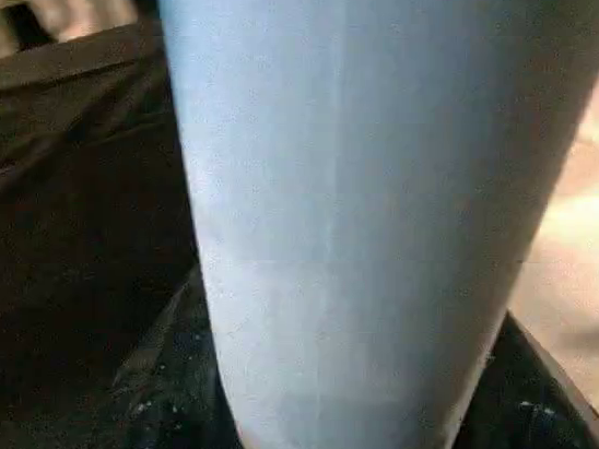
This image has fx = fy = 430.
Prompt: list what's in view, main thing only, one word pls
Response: Cylinder

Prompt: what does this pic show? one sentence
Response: A blurry close-up of a smooth bluish-white rounded object that narrows toward the bottom, with dark material behind it and a beige area on the right.

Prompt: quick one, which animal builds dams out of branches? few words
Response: The beaver

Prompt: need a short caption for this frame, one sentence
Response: A pale, tapered object seen close up against dark material.

Prompt: Quick one: the point located at <362, 186> or the point at <192, 300>, which is farther out from the camera?
Response: the point at <192, 300>

Prompt: What distance separates the point at <314, 169> from the camera (cm)?
Response: 4.5 cm

